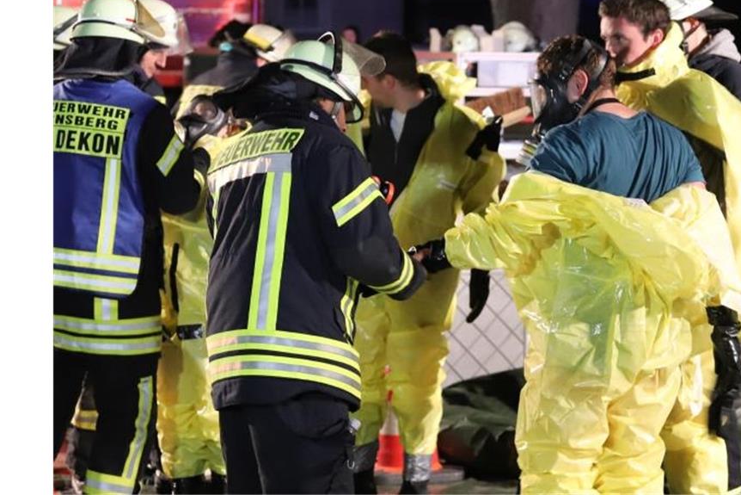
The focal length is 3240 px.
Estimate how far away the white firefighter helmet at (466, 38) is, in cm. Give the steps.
Endpoints: (449, 39), (479, 39)
True span ≈ 19.9 cm
Span in the image = 479 - 449 = 30 px
Distance from the camera = focal length · true span / span in the image = 3240 · 19.9 / 30 = 2149.2 cm
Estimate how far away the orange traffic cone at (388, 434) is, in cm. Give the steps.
Endpoints: (391, 403), (386, 473)
True span ≈ 32.2 cm
Span in the image = √((391 - 386)² + (473 - 403)²) = 70 px
Distance from the camera = focal length · true span / span in the image = 3240 · 32.2 / 70 = 1490.4 cm
